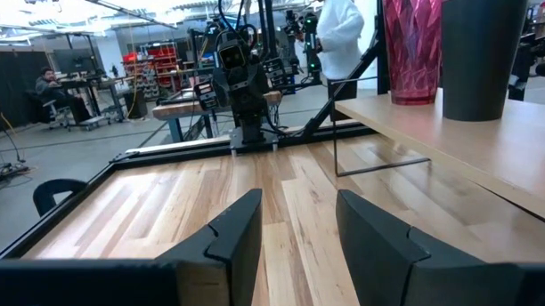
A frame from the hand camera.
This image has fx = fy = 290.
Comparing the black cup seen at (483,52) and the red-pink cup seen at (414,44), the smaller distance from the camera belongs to the black cup.
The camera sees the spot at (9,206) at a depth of 2.69 meters.
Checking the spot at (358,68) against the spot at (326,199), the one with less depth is the spot at (326,199).
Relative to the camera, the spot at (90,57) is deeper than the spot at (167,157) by 4.11 meters.
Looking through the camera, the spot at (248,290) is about 0.08 meters away.
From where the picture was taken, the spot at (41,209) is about 0.59 meters away.
